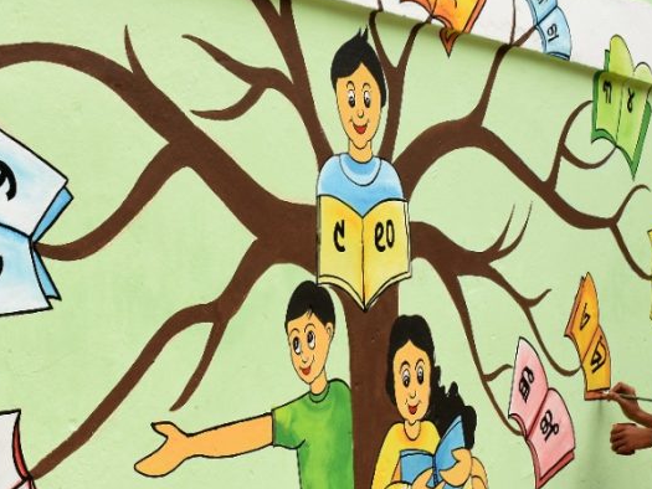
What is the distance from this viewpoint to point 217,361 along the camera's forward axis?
3629mm

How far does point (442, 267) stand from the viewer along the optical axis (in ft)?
15.0

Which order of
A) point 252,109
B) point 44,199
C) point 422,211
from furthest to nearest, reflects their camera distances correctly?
point 422,211
point 252,109
point 44,199

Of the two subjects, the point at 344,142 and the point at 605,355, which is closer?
the point at 344,142

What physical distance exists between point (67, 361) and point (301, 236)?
100 cm

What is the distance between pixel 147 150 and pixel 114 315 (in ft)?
1.43

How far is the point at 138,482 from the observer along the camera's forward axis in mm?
3343

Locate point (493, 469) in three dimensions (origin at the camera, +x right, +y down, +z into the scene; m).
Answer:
(0.59, 0.79, 4.82)

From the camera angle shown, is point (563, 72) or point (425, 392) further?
point (563, 72)

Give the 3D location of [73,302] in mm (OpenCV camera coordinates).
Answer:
(-594, 136, 3212)

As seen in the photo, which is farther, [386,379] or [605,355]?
[605,355]

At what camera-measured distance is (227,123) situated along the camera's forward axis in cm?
373

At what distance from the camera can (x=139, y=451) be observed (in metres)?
3.36

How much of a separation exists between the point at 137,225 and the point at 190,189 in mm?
229

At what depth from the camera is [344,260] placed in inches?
163

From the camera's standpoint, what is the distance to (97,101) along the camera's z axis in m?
3.31

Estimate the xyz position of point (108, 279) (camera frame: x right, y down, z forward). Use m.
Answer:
(-0.53, 0.09, 3.31)

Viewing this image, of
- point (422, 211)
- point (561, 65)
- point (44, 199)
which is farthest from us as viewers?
point (561, 65)

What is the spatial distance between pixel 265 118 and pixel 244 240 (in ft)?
1.20

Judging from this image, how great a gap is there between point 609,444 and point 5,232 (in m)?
3.29

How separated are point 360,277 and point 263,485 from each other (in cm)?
77

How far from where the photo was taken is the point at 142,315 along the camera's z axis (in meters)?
3.39

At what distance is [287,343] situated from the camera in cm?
389
